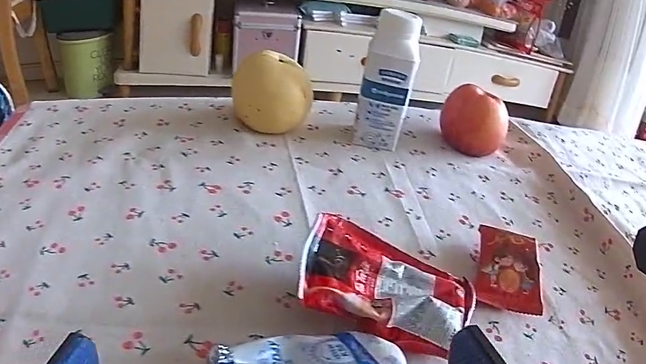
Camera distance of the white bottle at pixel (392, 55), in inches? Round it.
Roughly 15 in.
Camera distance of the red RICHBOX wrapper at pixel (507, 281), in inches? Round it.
Roughly 11 in.
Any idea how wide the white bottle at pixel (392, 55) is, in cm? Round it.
Roughly 5 cm.
